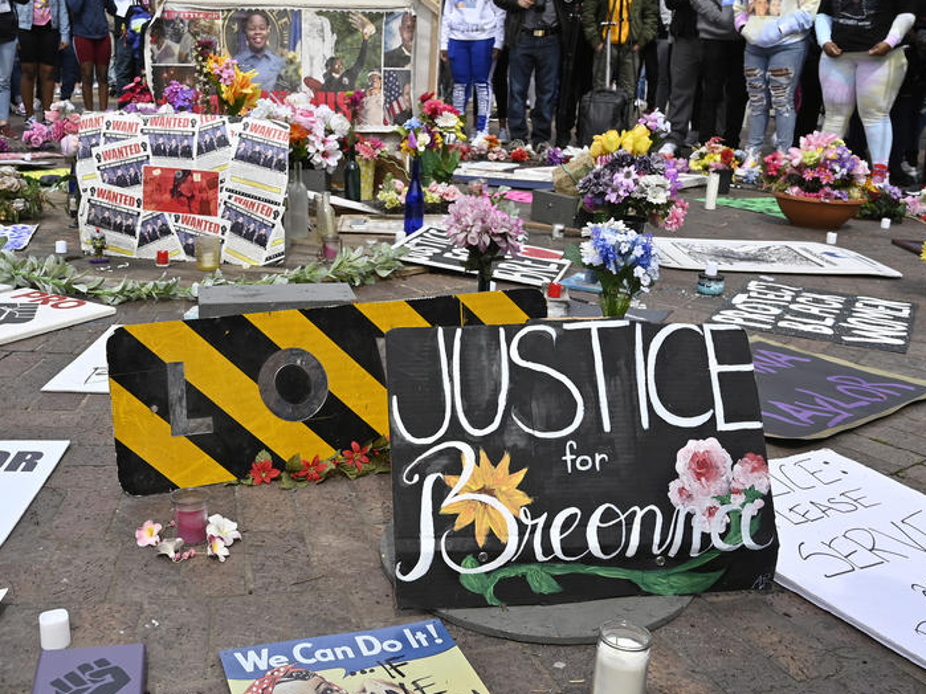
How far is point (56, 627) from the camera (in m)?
2.38
